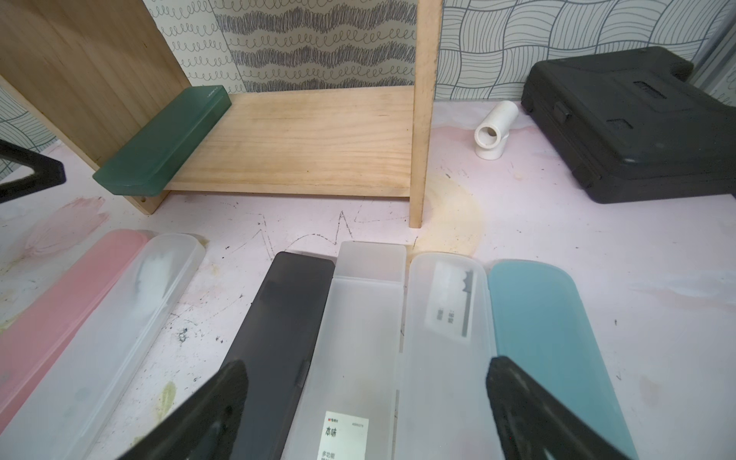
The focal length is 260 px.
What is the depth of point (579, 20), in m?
0.390
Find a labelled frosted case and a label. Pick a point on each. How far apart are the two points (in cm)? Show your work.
Labelled frosted case: at (446, 427), depth ≈ 18.5 cm
Label: at (343, 436), depth ≈ 18.0 cm
Difference across the image ≈ 7.3 cm
Depth difference = 18.5 - 18.0 = 0.5 cm
Total distance = √(difference across the image² + depth difference²) = √(7.3² + 0.5²) = 7.3 cm
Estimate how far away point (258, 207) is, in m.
0.364
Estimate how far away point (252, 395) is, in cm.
20.3
